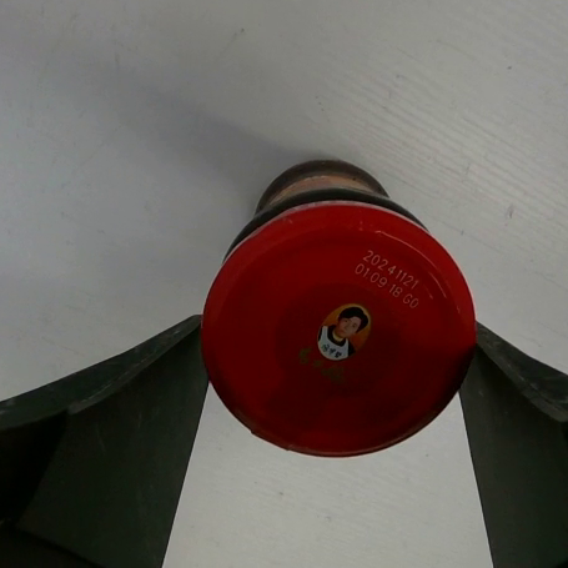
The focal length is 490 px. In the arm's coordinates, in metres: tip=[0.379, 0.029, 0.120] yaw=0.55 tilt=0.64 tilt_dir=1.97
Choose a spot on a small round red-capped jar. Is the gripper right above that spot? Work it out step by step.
Small round red-capped jar: at (340, 312)
Spot straight below the gripper: (331, 328)
Error right in the image ≈ 0.000 m
Error up in the image ≈ 0.015 m
Image right, in the arm's axes = (cos(yaw), sin(yaw)) = (cos(0.55), sin(0.55)) = (0.853, 0.523)
Image up, in the arm's axes = (-sin(yaw), cos(yaw)) = (-0.523, 0.853)
Move = error right × image right + error up × image up = 0.000 × (0.853, 0.523) + 0.015 × (-0.523, 0.853) = (-0.008, 0.013) m
Target = tip + move = (0.379, 0.029) + (-0.008, 0.013) = (0.371, 0.042) m
Distance to move = √((-0.008)² + 0.013²) = 0.015 m
Lined up (within 0.02 m)? 0.015 < 0.02, so yes
